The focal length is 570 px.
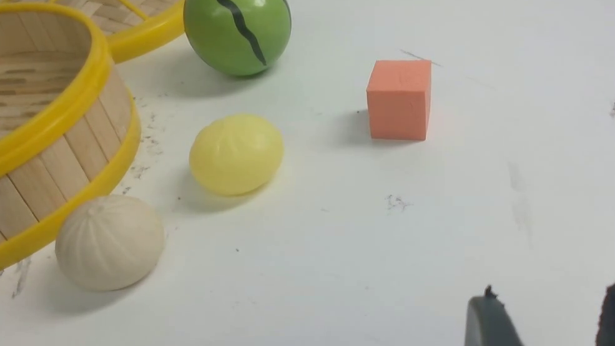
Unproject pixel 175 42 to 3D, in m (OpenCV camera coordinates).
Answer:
(-0.111, -0.109, 0.488)

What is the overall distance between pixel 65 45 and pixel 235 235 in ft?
0.715

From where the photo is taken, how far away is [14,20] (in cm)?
42.7

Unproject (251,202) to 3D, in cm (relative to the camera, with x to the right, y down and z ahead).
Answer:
(-3.2, 1.7, 32.3)

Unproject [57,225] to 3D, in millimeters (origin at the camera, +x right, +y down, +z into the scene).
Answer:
(-142, 30, 327)

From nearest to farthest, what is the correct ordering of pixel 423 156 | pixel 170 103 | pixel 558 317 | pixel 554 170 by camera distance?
pixel 558 317 → pixel 554 170 → pixel 423 156 → pixel 170 103

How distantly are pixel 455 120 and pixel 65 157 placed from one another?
22.6 centimetres

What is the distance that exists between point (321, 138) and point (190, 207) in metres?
0.091

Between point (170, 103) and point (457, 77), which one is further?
point (170, 103)

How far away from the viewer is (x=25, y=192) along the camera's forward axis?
1.005 ft

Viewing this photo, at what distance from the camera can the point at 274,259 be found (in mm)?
287

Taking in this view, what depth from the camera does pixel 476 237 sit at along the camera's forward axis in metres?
0.273

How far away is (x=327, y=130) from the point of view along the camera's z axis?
0.361 metres

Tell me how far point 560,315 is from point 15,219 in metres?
0.275

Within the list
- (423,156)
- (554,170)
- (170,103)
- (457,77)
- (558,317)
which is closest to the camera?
(558,317)

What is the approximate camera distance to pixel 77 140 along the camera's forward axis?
322mm

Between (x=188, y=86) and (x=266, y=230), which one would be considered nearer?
(x=266, y=230)

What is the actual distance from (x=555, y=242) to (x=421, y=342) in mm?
83

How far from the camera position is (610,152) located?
30.0 centimetres

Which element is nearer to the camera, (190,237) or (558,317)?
(558,317)

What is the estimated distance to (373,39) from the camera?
0.438m

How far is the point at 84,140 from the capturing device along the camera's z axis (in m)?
0.327

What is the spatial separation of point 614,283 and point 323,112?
205 mm
